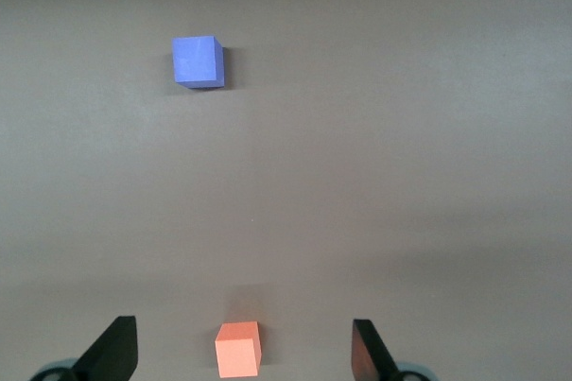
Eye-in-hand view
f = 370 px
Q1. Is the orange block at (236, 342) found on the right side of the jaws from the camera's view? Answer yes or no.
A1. No.

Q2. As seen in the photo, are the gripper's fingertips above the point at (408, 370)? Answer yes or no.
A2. Yes.

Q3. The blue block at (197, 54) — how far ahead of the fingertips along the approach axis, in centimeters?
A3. 37.0 cm.

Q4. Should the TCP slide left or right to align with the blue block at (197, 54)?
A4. Left.

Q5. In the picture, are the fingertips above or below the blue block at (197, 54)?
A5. Below.

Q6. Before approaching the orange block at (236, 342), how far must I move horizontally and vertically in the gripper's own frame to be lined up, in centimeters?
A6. Left: 4.0 cm, down: 21.9 cm.

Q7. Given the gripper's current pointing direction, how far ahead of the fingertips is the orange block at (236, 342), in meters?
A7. 0.380 m.

